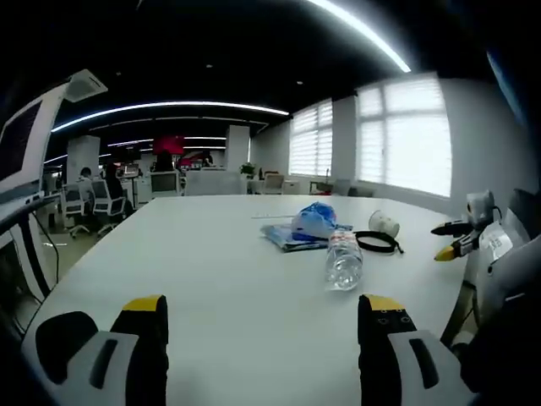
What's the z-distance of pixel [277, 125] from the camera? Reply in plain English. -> Its depth is about 194.6 inches.
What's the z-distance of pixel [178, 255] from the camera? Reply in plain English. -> Its depth is about 11.9 inches.
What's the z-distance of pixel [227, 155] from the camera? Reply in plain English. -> Its depth is about 196.8 inches.
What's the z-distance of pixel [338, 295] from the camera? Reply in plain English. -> Its depth is about 8.5 inches.
